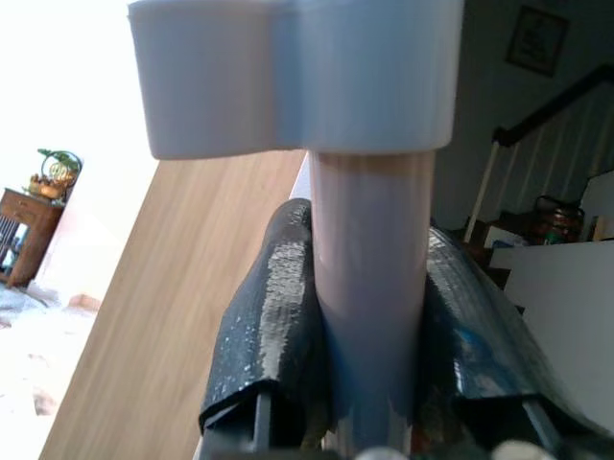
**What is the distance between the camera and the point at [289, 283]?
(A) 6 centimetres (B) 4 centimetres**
(A) 6 centimetres

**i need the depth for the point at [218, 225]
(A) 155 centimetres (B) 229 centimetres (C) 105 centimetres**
(C) 105 centimetres

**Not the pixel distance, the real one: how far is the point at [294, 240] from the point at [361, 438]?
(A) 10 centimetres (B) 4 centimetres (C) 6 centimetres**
(B) 4 centimetres

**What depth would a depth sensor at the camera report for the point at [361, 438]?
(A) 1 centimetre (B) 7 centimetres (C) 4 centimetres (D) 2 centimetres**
(B) 7 centimetres

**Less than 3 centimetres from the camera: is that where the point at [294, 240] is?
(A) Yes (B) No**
(B) No

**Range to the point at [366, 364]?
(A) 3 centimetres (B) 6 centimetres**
(B) 6 centimetres

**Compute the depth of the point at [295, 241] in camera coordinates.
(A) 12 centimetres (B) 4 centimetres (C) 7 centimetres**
(C) 7 centimetres

